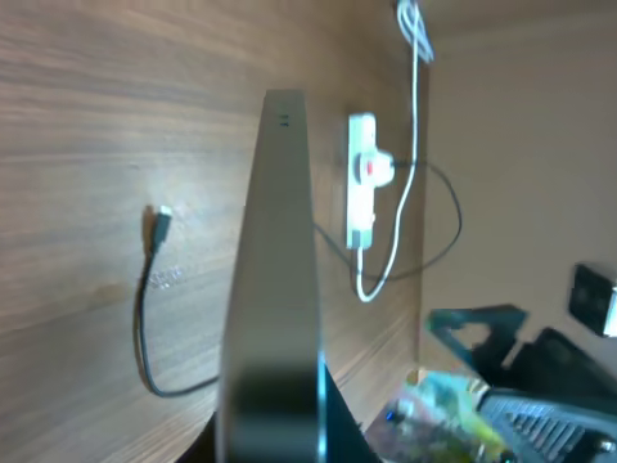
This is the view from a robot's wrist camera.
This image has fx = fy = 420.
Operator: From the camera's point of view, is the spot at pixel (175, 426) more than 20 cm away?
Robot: yes
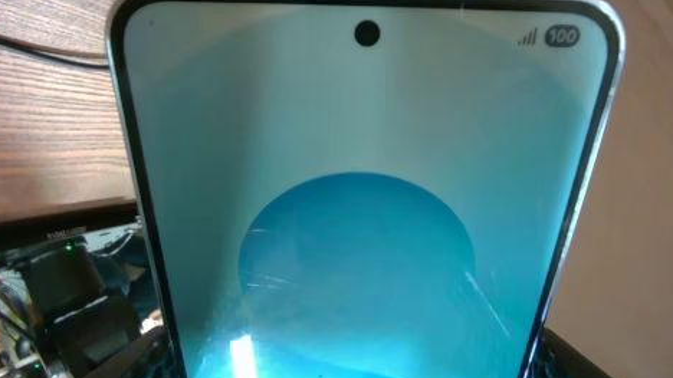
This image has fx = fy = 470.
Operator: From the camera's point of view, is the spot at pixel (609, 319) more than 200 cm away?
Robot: no
